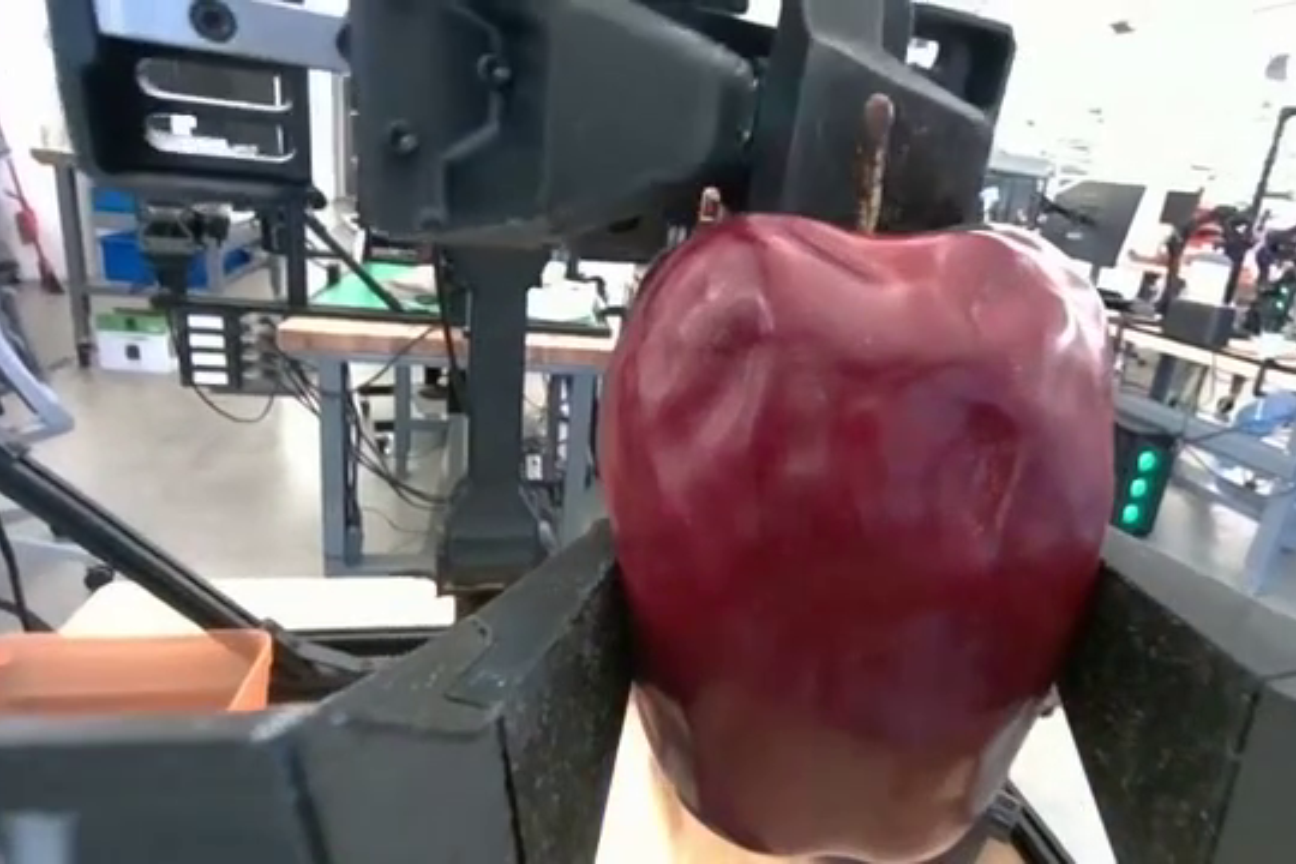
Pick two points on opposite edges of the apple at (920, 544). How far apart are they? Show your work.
Actual size ~ 5.3 cm
Edges: (610, 522), (1101, 558)
Apparent size = sqrt((1101 - 610)**2 + (558 - 522)**2) = 492 px
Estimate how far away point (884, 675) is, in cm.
8.0
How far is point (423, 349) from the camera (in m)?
1.886
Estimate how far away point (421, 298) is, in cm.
210.7
